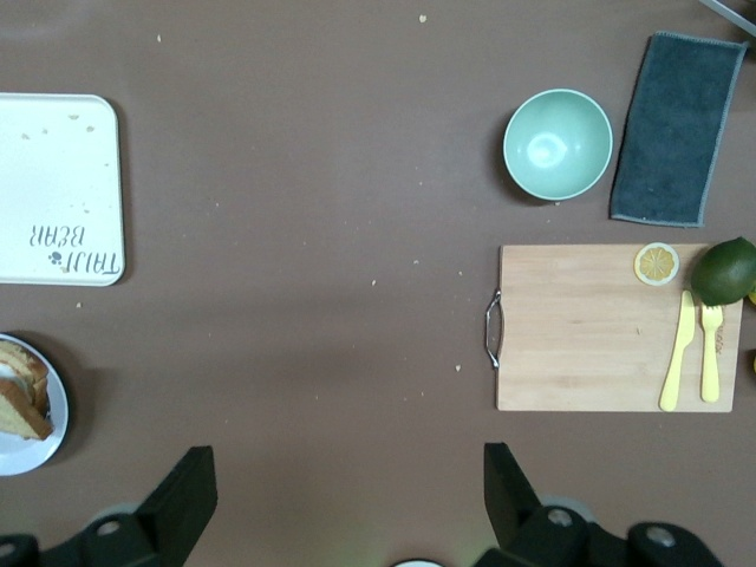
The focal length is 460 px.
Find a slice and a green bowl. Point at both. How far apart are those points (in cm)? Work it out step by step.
Slice: pixel (21, 419), depth ≈ 63.4 cm
Green bowl: pixel (558, 136), depth ≈ 59.6 cm
Difference in the image plane ≈ 82.9 cm
Depth difference = 63.4 - 59.6 = 3.8 cm
Straight-line distance = sqrt(difference in the image plane^2 + depth difference^2) = sqrt(82.9^2 + 3.8^2) = 83.0 cm
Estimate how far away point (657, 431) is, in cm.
65.7
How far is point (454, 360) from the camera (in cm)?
66.0
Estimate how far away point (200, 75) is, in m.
0.622
